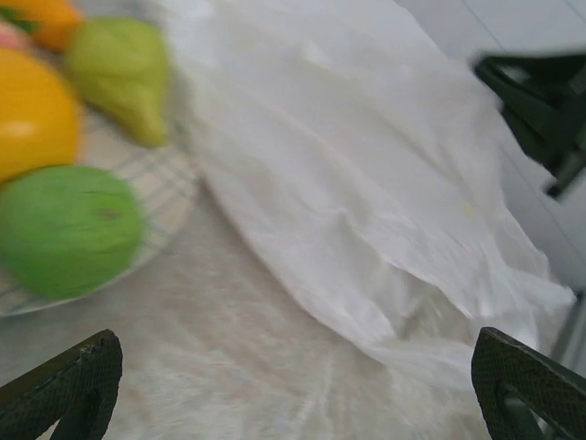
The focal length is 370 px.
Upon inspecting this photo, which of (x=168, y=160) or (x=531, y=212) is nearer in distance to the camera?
(x=168, y=160)

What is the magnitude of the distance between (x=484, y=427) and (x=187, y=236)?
0.315m

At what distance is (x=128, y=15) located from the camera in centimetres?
35.4

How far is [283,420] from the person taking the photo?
247 mm

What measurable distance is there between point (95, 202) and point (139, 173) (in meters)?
0.102

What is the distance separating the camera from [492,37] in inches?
22.28

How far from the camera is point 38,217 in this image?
163mm

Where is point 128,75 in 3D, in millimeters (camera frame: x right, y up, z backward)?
(-109, 96, -244)

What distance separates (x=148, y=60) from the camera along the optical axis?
0.249 metres

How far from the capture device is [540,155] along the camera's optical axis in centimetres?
23.9

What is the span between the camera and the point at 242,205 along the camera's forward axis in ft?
0.945

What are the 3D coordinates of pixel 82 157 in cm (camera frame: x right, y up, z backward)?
(-14.7, 4.3, -25.8)

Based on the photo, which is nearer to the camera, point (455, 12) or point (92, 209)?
point (92, 209)

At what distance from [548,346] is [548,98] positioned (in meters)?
0.352

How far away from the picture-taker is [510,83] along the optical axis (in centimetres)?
24.1

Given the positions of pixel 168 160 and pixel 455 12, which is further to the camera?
pixel 455 12

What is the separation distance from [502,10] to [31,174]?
64.1 centimetres

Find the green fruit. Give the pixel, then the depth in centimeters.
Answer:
[65, 229], 16.6 centimeters

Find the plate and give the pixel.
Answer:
(170, 196)

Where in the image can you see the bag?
(350, 182)
